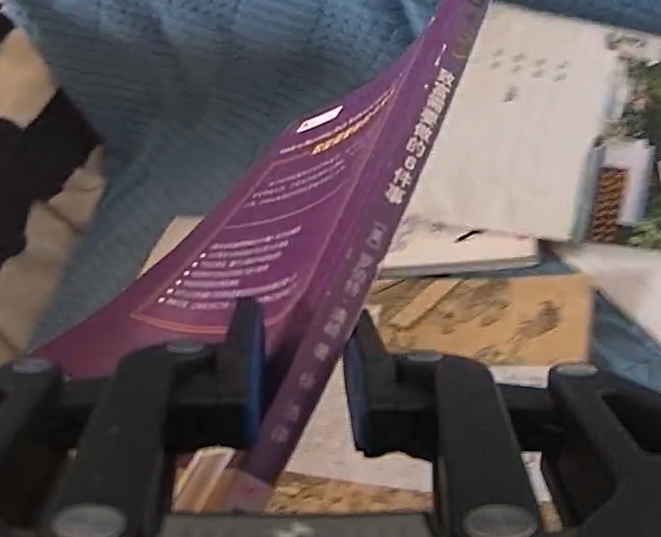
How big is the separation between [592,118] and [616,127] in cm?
1.7

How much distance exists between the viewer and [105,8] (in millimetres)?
551

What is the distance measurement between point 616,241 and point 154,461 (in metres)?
0.373

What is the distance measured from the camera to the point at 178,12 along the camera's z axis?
53.9 centimetres

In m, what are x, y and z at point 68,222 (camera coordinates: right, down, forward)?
(-0.256, -0.041, 0.652)

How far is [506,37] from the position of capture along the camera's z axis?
460 millimetres

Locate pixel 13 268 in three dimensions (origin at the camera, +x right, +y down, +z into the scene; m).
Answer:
(-0.295, 0.007, 0.609)

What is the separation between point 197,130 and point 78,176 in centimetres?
14.0

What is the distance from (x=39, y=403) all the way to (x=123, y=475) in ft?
0.066

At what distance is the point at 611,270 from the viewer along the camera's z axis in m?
0.384

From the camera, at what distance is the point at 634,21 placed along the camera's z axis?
0.442m

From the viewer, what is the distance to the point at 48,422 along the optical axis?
8.2 cm

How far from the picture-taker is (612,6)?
1.432 ft

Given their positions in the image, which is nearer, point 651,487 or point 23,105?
point 651,487

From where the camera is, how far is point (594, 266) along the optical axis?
39.0 cm

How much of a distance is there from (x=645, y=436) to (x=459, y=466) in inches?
1.05

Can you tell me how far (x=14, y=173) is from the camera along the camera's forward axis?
613mm

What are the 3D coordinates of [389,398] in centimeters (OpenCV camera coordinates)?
(0.8, 1.8, 9.7)

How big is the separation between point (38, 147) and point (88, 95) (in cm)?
7.2
